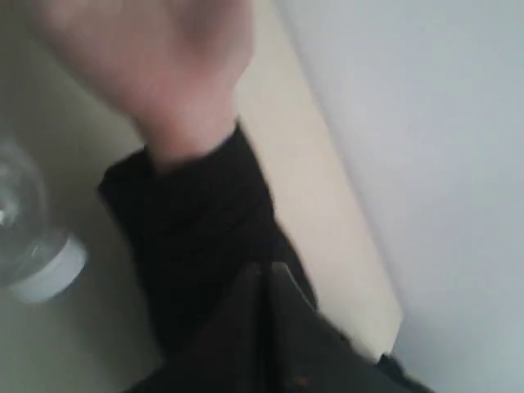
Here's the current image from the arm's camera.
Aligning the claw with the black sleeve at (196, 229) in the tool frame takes 3.2 centimeters to the left and 2.6 centimeters down.
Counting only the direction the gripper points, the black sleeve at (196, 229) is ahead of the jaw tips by 9.0 centimeters.
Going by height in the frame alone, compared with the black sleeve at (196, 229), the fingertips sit lower.
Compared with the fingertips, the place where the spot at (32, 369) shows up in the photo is lower.
